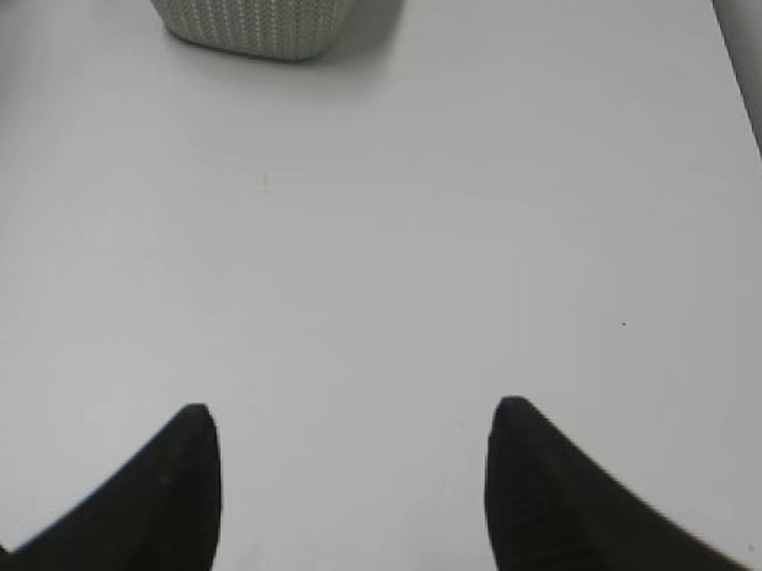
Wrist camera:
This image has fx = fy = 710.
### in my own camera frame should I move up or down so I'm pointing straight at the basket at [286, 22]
up

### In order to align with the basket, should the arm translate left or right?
left

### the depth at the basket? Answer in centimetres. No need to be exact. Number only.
45

